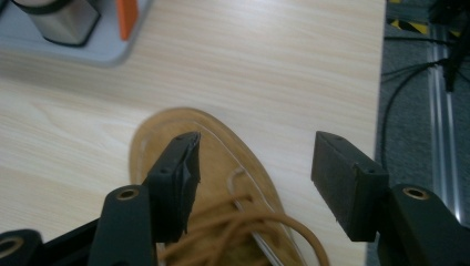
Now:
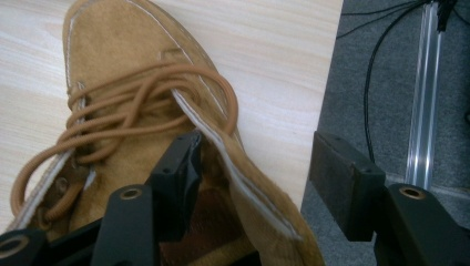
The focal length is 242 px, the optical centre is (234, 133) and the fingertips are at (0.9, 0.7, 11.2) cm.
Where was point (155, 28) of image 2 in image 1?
[220, 149]
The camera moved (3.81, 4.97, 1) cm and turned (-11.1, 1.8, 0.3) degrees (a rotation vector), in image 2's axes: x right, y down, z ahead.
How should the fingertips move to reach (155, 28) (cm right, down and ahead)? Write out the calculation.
In image 1: (220, 149)
Lens distortion: small
Corrected for the turn = (220, 149) rotated by (11.1, -1.8, -0.3) degrees = (212, 102)
Shift in y = 102 - 28 = 74 px
Pixels from centre = 102 - 133 = -31 px
Depth = (focal length * move down - pixels from centre * move ahead) / shift = (242 * 4.97 - (-31) * 1) / 74 = (1202.74 - (-31)) / 74 = 1233.74 / 74 = 16.7 cm
Right of the camera = (x - centre x) * depth / focal length = (155 - 234) * 16.7 / 242 = -5.5 cm
Down from the camera = (y - centre y) * depth / focal length = (28 - 133) * 16.7 / 242 = -7.2 cm
Offset = (right, down, depth) - fingertips = (-5.5, -7.2, 16.7) - (0.9, 0.7, 11.2) = (-6.4, -7.9, 5.5) cm
Is that point where the fingertips would close? no
